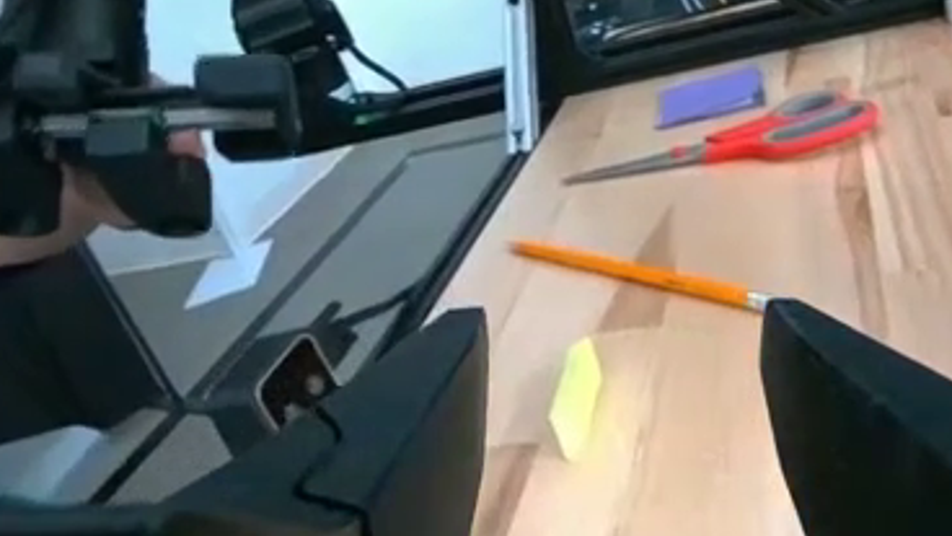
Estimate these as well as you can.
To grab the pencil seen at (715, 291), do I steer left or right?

Right.

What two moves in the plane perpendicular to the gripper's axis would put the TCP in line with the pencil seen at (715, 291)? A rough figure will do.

Right: 6 cm, then down: 12 cm.

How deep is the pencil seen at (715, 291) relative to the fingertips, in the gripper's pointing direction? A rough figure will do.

24 cm.

